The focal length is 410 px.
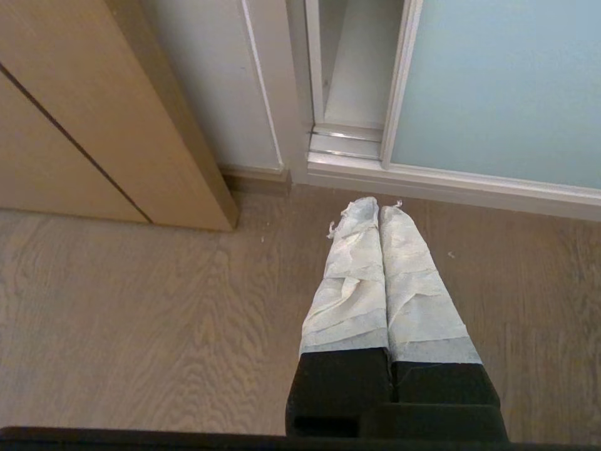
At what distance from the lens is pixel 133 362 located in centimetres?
72.4

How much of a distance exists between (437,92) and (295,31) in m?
0.21

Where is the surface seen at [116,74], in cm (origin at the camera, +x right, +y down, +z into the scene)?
(-18.7, -15.4, 43.3)

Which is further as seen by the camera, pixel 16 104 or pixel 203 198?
pixel 203 198

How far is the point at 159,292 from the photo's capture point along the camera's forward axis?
0.77 m

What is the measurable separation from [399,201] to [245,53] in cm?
41.4

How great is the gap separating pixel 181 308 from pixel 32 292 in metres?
0.28

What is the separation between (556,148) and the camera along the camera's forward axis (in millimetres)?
629

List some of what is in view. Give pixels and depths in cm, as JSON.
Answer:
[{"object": "wooden floor", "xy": [123, 326], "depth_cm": 75.0}]

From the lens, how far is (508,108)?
0.57 m

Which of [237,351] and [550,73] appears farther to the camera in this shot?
[237,351]

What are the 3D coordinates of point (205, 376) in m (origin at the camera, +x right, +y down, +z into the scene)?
(-0.161, 0.256, 0.702)

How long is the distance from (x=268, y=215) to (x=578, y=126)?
553mm

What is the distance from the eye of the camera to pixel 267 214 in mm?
819

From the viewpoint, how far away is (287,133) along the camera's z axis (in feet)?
2.27

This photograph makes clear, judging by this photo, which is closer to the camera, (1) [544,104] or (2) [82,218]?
(1) [544,104]

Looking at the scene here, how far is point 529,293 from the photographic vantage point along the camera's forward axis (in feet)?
2.34

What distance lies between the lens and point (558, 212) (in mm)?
763
